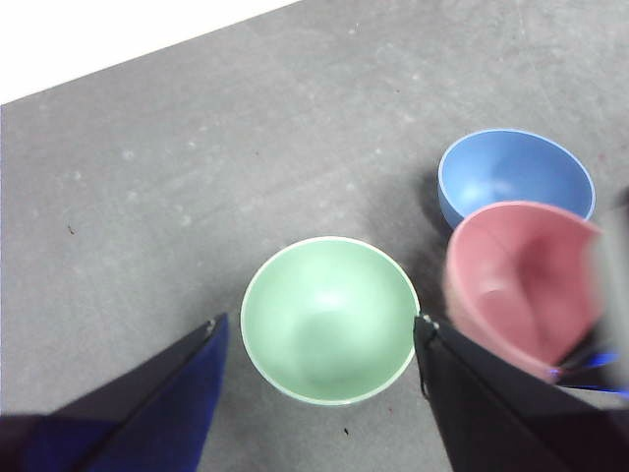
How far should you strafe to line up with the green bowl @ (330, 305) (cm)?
right: 0.9 cm
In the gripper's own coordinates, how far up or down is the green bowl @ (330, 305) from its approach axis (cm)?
down: 14.8 cm
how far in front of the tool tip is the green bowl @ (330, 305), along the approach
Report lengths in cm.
27.8 cm
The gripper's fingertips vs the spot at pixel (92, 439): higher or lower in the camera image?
higher
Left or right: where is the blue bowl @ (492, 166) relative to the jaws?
right
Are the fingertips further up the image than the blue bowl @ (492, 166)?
no
